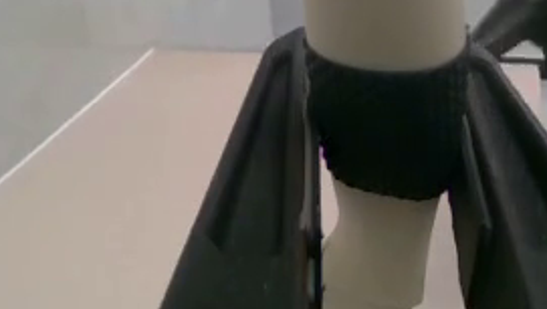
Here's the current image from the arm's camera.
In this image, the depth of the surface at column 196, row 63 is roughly 1.018 m.
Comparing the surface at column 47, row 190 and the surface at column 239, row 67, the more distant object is the surface at column 239, row 67.
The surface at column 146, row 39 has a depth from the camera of 1.032 m.
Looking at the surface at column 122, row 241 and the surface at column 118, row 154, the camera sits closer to the surface at column 122, row 241.
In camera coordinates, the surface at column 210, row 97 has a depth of 0.913 m.
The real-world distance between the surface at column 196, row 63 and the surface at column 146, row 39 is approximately 0.090 m.
